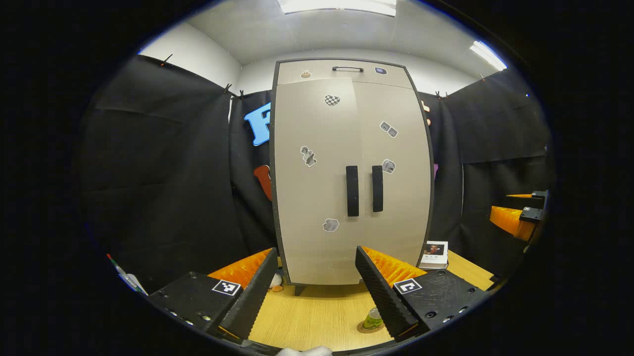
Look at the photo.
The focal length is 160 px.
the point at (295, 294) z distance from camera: 49 cm.
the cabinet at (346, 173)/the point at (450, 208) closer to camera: The cabinet at (346, 173).
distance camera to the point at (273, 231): 104 cm.
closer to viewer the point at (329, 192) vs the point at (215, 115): The point at (329, 192).
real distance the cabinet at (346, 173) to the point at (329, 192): 7 cm.
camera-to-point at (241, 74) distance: 136 cm.
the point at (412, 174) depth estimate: 40 cm.
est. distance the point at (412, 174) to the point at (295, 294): 68 cm.
